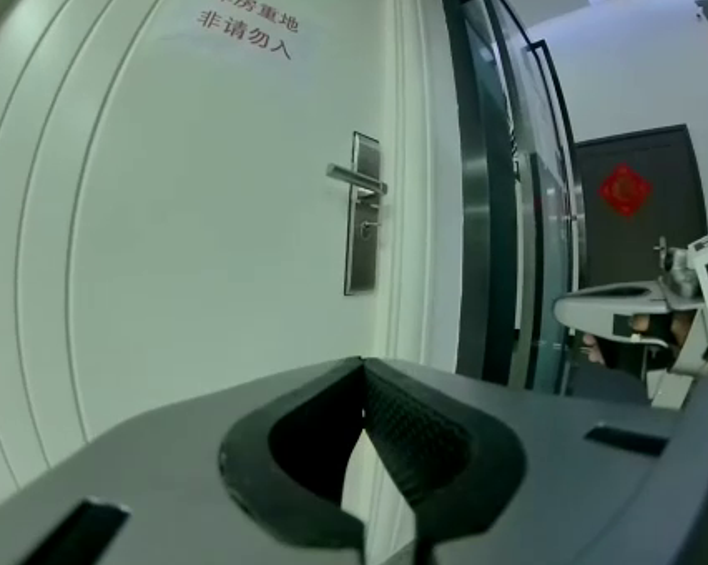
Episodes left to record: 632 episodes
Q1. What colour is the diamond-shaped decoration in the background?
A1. Red

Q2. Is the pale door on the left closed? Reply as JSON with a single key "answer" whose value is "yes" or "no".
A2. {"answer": "yes"}

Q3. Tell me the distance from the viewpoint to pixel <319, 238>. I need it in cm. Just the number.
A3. 44.4

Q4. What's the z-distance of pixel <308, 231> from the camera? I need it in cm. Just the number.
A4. 42.8

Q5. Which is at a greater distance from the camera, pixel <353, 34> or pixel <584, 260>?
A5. pixel <584, 260>

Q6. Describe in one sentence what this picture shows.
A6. A wide-angle view over a black and grey gripper shows a closed pale door with a metal handle, with a glass door, a dark door and part of another handheld device off to the right.

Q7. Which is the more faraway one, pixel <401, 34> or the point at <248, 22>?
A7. pixel <401, 34>

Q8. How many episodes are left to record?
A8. 632 episodes

